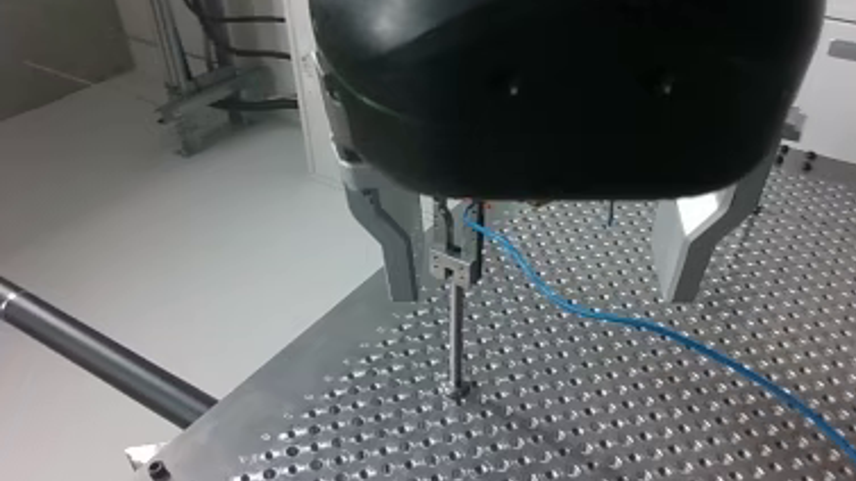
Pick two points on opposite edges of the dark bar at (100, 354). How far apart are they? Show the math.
True span ≈ 2.9 cm
Edges: (91, 371), (110, 338)
Apparent span = √((110 - 91)² + (371 - 338)²) = 38 px
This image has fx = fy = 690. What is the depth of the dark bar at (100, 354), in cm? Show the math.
Depth = focal length × true span / apparent span = 690 × 2.9 / 38 = 52.7 cm
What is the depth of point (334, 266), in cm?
171.8
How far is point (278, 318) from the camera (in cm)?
156.6
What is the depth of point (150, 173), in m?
2.06
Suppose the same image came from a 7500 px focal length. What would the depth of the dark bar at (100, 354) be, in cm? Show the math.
Depth = focal length × true span / apparent span = 7500 × 2.9 / 38 = 572.4 cm
